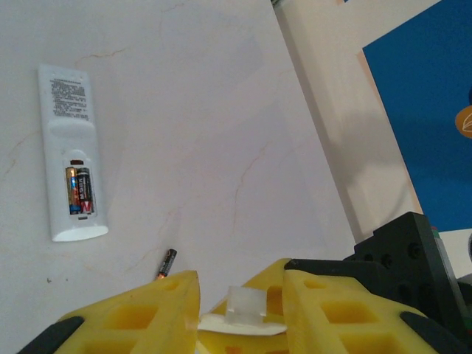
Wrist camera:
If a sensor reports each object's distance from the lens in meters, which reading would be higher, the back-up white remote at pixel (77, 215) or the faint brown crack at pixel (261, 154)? The faint brown crack
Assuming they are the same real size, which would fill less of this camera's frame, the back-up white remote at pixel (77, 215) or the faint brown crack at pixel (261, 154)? The faint brown crack
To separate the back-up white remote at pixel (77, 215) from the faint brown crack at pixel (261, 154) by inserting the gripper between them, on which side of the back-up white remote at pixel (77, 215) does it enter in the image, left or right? Right
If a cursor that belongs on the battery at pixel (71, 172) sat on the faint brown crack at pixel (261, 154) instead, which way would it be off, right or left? Right
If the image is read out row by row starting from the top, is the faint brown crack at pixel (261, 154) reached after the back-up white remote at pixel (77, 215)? No
